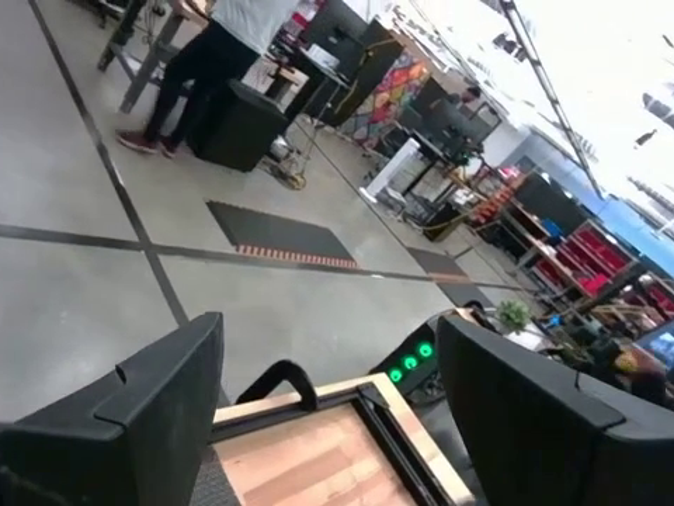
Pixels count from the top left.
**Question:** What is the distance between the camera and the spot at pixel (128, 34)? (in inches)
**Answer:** 131.5 inches.

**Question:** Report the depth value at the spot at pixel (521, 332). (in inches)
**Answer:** 72.7 inches.

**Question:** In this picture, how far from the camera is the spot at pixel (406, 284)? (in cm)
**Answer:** 411.8 centimeters.

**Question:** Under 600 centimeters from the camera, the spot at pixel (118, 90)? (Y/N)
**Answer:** Y.

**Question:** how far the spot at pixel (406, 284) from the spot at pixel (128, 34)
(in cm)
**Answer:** 304.6 centimeters.

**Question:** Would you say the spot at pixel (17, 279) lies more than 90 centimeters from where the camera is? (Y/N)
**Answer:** Y.

